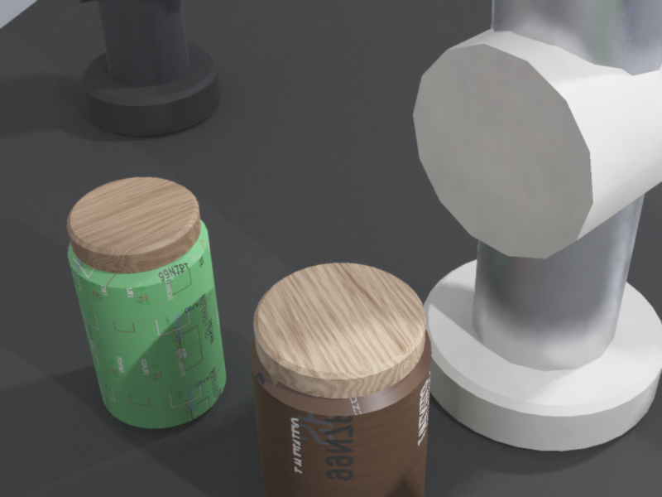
From the viewpoint of this photo, pixel [434, 35] is 36 inches away.
The estimated depth of pixel [362, 302] from the camera is 17 inches.
Checking pixel [466, 249] against the jar near [147, 300], the farther from the camera turns out to be pixel [466, 249].
The jar near [147, 300] and pixel [345, 460] sit about 5 inches from each other.
